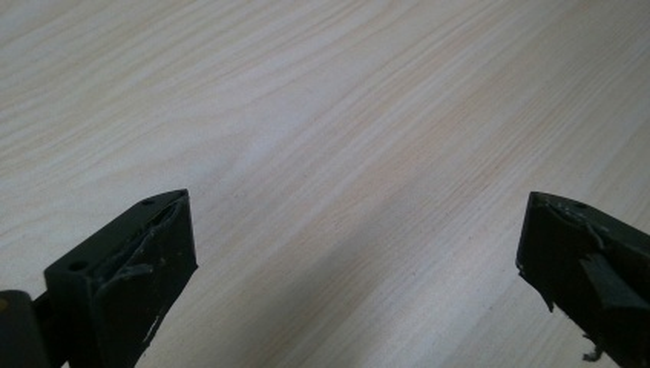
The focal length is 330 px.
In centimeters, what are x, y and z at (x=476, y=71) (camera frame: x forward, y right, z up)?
(19.4, 8.8, 6.6)

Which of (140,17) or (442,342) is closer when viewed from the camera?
(442,342)

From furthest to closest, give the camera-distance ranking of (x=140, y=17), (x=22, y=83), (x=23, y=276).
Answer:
(x=140, y=17) > (x=22, y=83) > (x=23, y=276)

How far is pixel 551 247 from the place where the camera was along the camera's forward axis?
7.7 centimetres

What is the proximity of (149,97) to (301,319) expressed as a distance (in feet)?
0.41

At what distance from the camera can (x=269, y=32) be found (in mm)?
182

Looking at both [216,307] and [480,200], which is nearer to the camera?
[216,307]

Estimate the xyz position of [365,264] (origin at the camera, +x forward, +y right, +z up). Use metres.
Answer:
(0.149, 0.018, -0.036)

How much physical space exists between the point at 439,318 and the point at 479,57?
0.494ft

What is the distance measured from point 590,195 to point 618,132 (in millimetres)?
50

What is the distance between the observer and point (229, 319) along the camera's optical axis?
13.4cm

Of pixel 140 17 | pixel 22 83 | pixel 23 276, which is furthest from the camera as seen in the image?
pixel 140 17

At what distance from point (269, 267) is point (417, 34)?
15.8cm

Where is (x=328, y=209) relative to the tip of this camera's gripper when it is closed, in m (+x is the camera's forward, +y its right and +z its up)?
(0.041, -0.008, -0.004)

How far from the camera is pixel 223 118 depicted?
0.531ft

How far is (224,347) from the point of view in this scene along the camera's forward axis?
0.13m

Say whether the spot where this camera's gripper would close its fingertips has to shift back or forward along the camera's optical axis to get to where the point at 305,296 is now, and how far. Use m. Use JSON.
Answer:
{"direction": "forward", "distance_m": 0.027}

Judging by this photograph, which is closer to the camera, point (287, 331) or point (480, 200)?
point (287, 331)

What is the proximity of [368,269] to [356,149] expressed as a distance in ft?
0.19

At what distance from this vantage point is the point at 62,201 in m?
0.14

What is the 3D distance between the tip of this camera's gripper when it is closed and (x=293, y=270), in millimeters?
48

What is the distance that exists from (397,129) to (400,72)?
0.04m

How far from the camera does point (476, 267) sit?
0.510ft

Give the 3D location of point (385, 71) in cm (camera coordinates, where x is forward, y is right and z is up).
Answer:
(18.5, 3.4, 6.3)

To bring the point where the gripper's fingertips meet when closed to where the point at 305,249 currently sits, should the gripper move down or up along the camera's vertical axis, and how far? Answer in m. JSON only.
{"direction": "down", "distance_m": 0.021}

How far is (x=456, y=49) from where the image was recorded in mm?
197

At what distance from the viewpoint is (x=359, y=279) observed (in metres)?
0.15
